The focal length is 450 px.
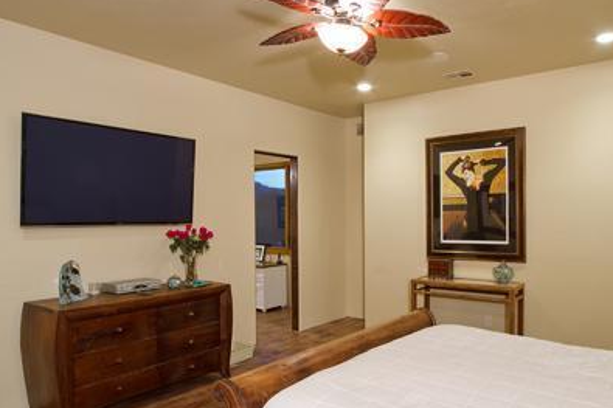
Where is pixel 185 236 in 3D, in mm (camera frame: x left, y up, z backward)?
(982, -271, -3923)

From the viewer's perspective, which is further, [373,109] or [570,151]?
[373,109]

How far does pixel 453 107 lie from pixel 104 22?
3.08 metres

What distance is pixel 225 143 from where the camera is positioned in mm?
4523

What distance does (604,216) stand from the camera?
351cm

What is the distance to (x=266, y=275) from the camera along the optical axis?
635cm

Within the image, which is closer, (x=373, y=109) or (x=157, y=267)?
(x=157, y=267)

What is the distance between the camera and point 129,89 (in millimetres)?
3828

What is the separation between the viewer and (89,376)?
3.03 m

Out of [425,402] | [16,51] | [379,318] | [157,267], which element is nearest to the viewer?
[425,402]

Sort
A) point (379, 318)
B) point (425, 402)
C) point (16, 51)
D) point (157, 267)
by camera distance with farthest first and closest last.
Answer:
point (379, 318)
point (157, 267)
point (16, 51)
point (425, 402)

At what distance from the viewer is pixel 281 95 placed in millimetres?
4827

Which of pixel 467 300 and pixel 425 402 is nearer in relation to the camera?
pixel 425 402

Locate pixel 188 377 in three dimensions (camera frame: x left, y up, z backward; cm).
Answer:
(87, -132, -359)

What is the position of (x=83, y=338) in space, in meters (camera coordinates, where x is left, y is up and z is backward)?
(1.36, -0.84, -3.01)

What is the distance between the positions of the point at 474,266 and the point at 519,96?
166cm

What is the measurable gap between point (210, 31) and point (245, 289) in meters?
2.50

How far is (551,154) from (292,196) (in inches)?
111

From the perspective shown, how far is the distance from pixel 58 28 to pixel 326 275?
12.0 ft

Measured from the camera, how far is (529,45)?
3.23 meters

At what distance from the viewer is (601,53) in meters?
3.31

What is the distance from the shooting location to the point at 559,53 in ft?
11.0

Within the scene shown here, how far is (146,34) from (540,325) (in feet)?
13.0
